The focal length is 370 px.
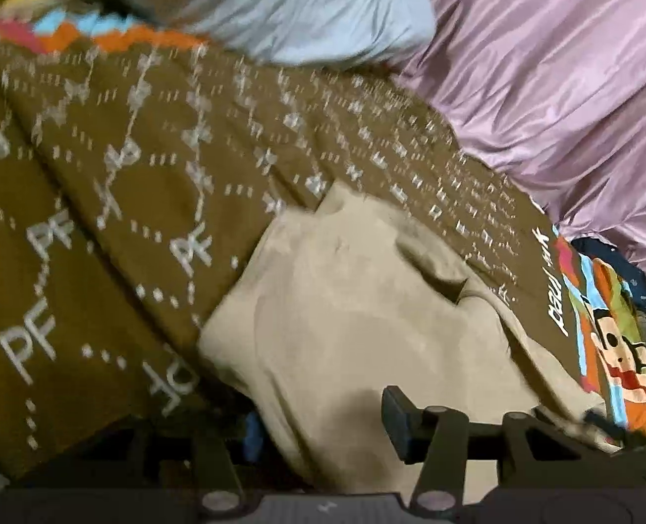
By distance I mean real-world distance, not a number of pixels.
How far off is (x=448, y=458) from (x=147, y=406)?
13.7 cm

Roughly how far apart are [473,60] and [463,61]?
0.033 metres

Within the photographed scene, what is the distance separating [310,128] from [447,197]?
0.898ft

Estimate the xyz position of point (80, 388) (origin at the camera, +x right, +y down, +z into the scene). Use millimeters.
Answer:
(-110, 53, 132)

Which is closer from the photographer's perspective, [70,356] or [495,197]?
[70,356]

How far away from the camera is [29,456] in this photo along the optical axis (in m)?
0.099

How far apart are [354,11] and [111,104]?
0.563m

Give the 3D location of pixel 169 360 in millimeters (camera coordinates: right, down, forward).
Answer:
(-78, 48, 170)

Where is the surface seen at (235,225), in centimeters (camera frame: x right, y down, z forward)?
(-6.5, -2.8, 26.6)

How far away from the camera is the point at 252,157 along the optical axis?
1.124 feet

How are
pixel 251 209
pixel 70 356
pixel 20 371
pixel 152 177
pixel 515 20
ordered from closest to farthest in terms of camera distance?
pixel 20 371, pixel 70 356, pixel 152 177, pixel 251 209, pixel 515 20

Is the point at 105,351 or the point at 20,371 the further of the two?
the point at 105,351

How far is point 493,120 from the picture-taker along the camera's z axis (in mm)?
983

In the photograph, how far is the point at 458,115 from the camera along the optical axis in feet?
3.292

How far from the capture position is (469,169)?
0.816 meters

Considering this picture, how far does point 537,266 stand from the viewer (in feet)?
2.286

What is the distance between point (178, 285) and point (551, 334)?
599 millimetres

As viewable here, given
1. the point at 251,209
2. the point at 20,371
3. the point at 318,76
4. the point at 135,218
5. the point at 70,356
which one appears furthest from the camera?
the point at 318,76

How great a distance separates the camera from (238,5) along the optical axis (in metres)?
0.468

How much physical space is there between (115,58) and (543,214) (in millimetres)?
1187

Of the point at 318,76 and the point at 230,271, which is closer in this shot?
the point at 230,271

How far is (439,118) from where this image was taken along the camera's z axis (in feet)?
2.948

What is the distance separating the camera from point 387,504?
0.054 m
